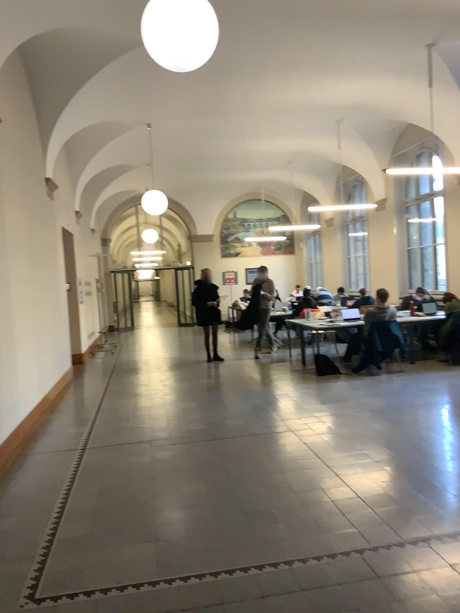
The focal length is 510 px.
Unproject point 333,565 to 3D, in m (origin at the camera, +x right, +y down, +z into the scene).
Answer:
(0.55, 1.39, 2.67)

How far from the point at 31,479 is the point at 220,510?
5.53ft

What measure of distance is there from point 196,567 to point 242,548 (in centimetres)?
30

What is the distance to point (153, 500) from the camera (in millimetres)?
3578

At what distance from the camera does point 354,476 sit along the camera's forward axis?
12.5 feet

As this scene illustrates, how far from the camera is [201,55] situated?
333 cm

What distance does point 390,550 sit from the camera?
2.78 metres

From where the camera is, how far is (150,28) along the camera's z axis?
311cm

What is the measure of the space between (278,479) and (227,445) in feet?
2.94

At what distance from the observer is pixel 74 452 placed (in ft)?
15.2

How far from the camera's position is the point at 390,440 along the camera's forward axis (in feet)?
14.8

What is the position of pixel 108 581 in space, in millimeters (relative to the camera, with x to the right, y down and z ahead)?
(-627, 1461, 2639)

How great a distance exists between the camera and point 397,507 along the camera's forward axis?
3.28 m

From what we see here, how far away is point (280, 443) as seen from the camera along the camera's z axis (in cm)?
463

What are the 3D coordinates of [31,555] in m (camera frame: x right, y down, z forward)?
(-1.14, 1.47, 2.93)
